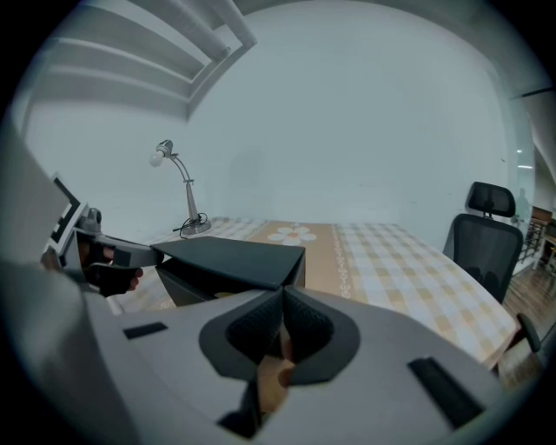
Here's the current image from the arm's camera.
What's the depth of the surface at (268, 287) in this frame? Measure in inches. 4 inches.
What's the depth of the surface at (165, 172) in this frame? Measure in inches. 23 inches.
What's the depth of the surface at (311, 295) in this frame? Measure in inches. 3 inches.
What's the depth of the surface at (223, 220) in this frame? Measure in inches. 28 inches.
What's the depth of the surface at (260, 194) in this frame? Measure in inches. 26 inches.
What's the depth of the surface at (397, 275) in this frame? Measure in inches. 9 inches.
